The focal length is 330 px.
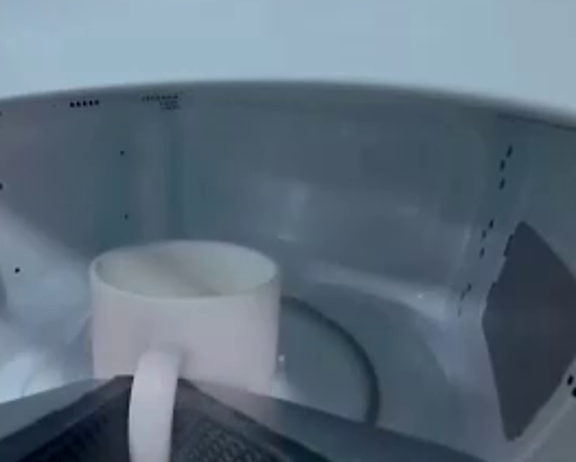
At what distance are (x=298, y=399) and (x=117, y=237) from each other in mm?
206

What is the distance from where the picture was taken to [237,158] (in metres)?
0.330

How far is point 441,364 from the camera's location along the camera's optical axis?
0.254 metres

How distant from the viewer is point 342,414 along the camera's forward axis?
0.204m

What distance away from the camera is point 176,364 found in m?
0.104

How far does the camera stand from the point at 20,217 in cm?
17.4

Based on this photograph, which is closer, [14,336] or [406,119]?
[14,336]

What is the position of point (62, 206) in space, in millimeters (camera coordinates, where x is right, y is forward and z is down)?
(-168, 210, -18)

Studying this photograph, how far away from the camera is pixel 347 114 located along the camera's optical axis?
291 millimetres

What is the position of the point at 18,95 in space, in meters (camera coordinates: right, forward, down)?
(-0.049, 0.045, -0.027)

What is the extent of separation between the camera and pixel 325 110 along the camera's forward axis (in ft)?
0.964

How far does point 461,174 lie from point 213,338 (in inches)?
9.92

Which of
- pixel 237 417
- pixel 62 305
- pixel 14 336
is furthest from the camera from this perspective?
pixel 62 305

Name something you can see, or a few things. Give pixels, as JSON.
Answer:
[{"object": "white cup", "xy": [187, 303]}]

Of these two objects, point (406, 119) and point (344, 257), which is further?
point (344, 257)

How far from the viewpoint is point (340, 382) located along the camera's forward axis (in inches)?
8.95

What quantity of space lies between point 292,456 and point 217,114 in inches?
12.07

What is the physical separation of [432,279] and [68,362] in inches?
12.23
